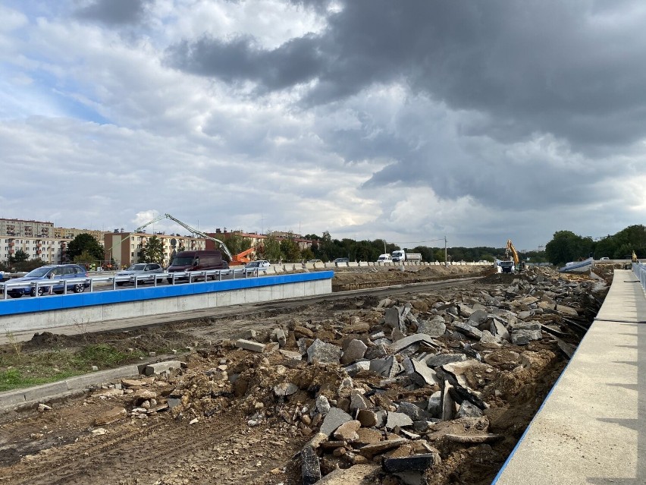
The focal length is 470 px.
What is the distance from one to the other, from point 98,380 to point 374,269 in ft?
174

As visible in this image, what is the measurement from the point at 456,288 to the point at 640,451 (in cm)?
3310

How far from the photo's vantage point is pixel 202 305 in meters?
25.7

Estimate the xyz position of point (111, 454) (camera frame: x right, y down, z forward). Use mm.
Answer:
(-2762, 2767, 6129)

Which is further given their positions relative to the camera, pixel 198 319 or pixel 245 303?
pixel 245 303

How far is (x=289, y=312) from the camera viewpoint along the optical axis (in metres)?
23.0

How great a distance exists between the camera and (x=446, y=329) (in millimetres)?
12594

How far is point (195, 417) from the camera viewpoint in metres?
7.48

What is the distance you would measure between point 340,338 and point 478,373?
510 cm

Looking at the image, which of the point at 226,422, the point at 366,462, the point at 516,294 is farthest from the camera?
the point at 516,294

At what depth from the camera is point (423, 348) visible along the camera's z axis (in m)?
10.2

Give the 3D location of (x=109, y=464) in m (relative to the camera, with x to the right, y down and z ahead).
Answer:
(-2.64, 2.75, 5.80)

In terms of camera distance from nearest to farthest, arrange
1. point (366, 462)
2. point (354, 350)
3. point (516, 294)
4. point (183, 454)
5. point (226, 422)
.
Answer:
point (366, 462)
point (183, 454)
point (226, 422)
point (354, 350)
point (516, 294)

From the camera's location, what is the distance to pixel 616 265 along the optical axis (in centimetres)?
6869

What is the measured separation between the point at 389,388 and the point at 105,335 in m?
11.7

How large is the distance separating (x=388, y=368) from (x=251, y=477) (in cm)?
363

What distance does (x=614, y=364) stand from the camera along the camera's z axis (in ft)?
24.8

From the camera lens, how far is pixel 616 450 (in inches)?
168

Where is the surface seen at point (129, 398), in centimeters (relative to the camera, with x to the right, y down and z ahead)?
(-356, 287, 862)

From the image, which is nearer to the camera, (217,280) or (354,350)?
(354,350)

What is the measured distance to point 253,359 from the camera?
30.9ft

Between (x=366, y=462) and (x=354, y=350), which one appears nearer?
(x=366, y=462)

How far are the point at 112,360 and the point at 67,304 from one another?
8.77m
